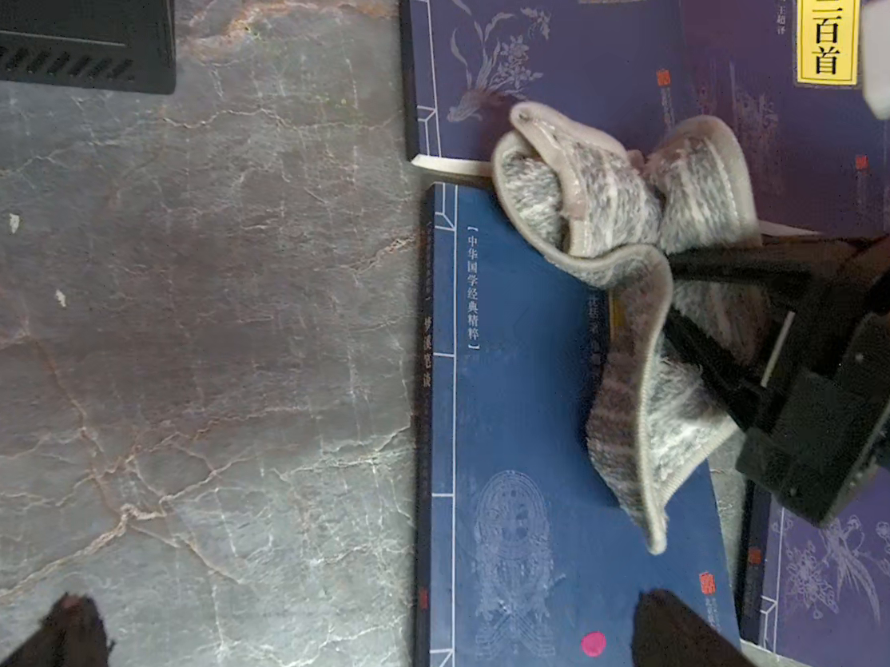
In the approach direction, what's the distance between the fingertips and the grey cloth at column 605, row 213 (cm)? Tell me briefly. Around 14.8 cm to go.
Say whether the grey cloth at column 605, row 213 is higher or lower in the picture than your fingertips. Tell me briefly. The grey cloth at column 605, row 213 is higher in the picture.
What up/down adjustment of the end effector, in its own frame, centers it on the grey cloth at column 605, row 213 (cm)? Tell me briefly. Move the gripper 2.5 cm up.
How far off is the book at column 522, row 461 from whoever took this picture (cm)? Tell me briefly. 21.4 cm.
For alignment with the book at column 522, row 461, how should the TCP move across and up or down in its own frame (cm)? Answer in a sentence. The gripper should go 6.0 cm to the right and 5.7 cm down.
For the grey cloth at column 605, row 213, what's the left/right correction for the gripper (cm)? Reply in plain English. Roughly 9.5 cm to the right for the grey cloth at column 605, row 213.
